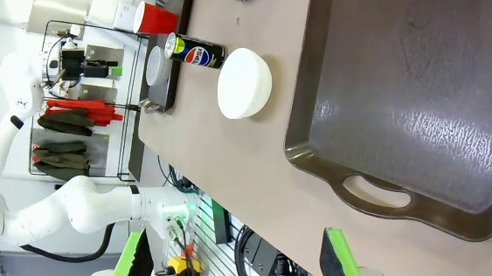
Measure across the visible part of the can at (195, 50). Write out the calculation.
True size ≈ 4.6 cm
Opposite edges: (192, 63), (198, 40)
Apparent size = √((198 − 192)² + (63 − 40)²) = 24 px
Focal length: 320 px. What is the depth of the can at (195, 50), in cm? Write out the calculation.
Depth = focal length × true size ÷ apparent size = 320 × 4.6 ÷ 24 = 61.3 cm
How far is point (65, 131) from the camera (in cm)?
361.3
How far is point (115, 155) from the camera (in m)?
4.27
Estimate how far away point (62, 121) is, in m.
3.59
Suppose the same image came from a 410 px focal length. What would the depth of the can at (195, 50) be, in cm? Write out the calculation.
Depth = focal length × true size ÷ apparent size = 410 × 4.6 ÷ 24 = 78.6 cm
